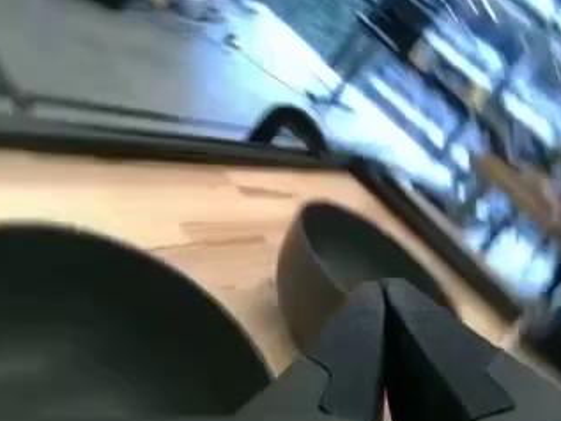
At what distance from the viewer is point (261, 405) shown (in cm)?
6.2

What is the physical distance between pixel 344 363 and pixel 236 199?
1.561 feet

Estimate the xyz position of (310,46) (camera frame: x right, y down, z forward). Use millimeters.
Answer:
(215, -1139, 3972)

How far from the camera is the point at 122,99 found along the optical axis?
2.582 metres

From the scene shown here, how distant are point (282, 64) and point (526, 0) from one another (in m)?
1.647

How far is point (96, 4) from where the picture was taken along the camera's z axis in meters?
3.315

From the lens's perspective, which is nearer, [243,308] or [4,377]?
[4,377]

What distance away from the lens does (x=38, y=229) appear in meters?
0.237

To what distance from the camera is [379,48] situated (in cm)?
375.1

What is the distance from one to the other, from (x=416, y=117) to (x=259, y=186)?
10.740ft

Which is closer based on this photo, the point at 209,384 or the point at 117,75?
the point at 209,384

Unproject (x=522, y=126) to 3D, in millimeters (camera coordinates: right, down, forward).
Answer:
(1496, -519, 3414)

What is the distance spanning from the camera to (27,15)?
2.688 m

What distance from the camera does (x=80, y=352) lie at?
10.24 inches

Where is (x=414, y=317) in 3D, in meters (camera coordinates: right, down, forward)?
(0.020, 0.016, 0.086)

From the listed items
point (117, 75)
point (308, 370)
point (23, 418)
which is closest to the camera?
point (308, 370)

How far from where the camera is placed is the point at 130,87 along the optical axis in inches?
107.61

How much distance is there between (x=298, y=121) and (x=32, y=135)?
391 mm

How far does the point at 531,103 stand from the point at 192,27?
2.222 metres

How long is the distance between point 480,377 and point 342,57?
13.113ft

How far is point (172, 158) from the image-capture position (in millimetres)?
519

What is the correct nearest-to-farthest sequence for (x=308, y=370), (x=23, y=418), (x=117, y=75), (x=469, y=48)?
(x=308, y=370)
(x=23, y=418)
(x=117, y=75)
(x=469, y=48)
